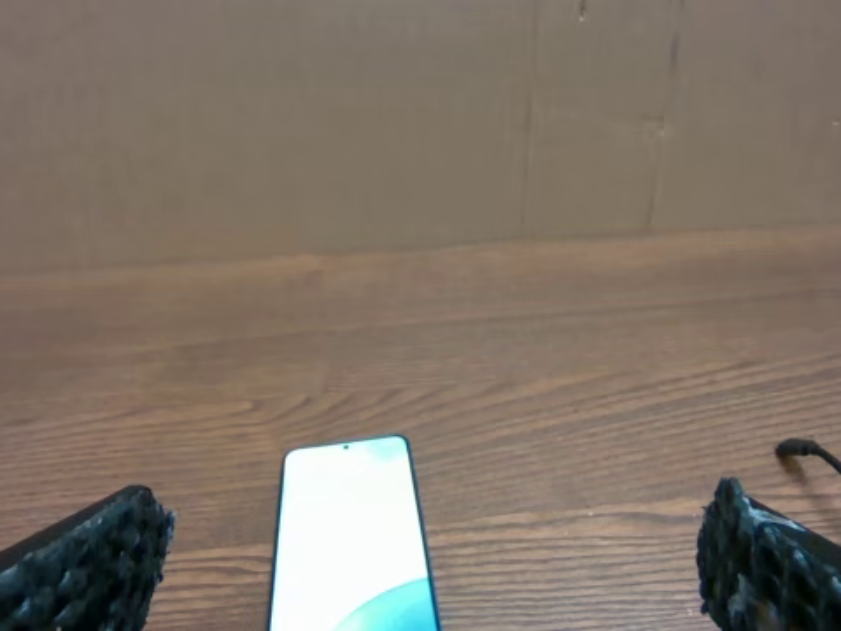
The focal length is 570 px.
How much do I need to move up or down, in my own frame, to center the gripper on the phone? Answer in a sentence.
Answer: In the end effector's frame, the phone's up/down displacement from the approach line is 6 in down.
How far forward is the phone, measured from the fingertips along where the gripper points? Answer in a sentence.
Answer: The forward offset of the phone from the gripper's fingertips along the approach axis is 5 in.
